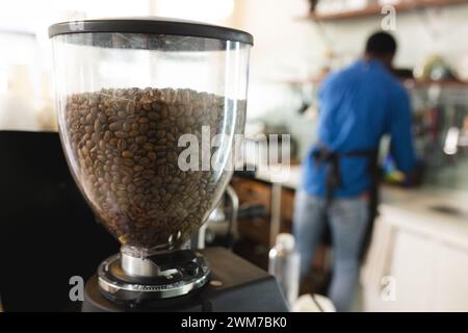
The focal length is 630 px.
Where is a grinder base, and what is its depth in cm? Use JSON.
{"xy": [209, 298], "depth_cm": 62.3}
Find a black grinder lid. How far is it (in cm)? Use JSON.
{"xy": [151, 27], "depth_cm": 57.3}
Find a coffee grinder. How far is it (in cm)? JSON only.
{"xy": [157, 157], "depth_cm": 60.7}
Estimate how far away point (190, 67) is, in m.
0.65
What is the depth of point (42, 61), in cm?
81.6
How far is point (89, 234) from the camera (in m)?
0.78
